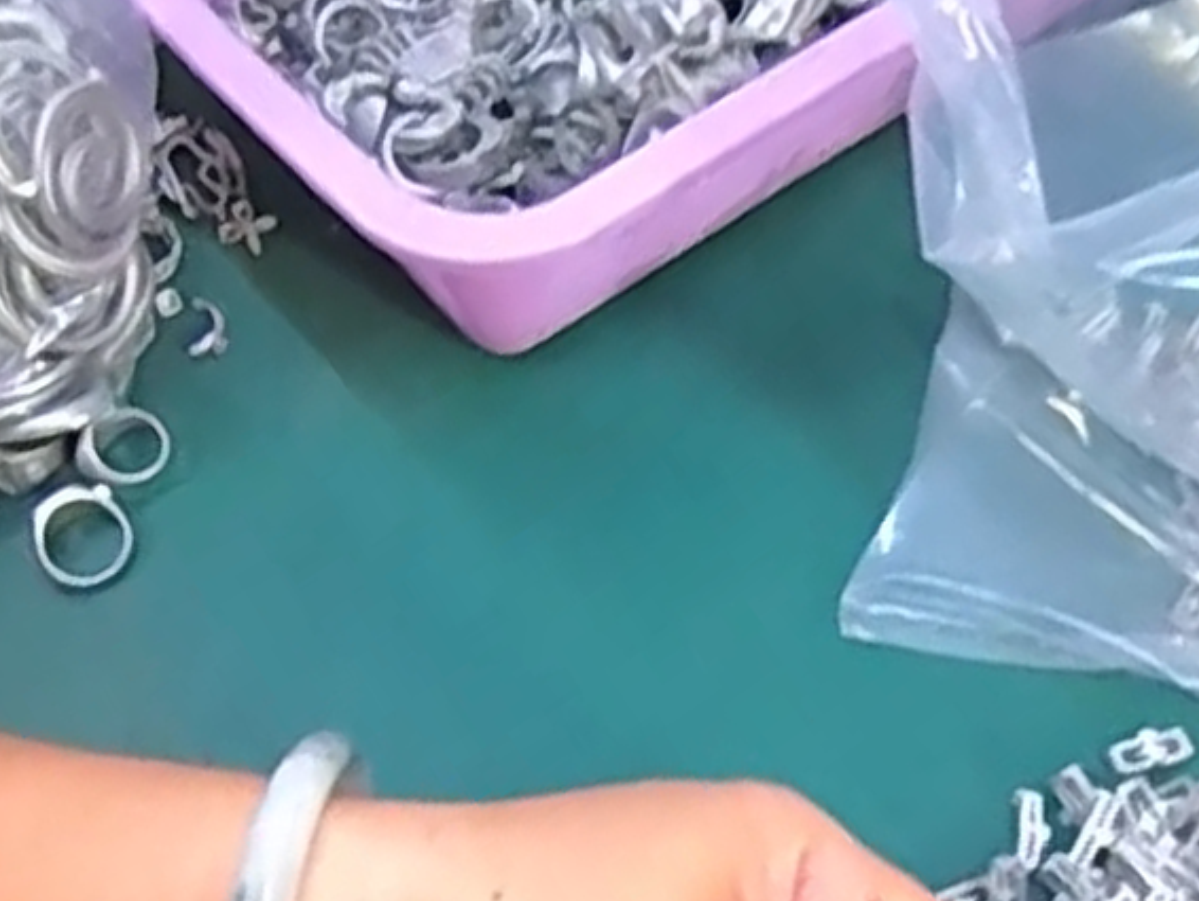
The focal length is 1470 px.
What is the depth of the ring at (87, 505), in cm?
36.2
